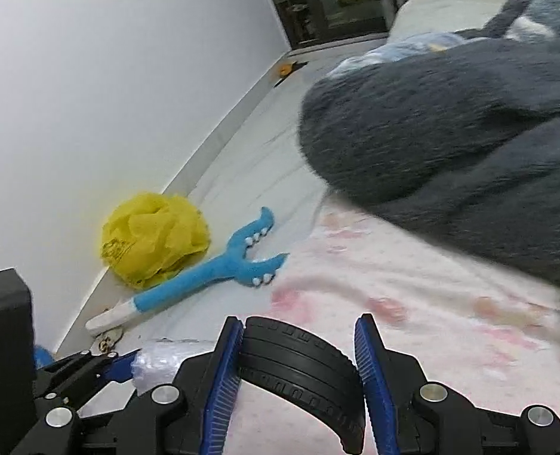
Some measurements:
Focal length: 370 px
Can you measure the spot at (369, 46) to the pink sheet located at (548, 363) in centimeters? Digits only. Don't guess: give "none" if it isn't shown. 206.0
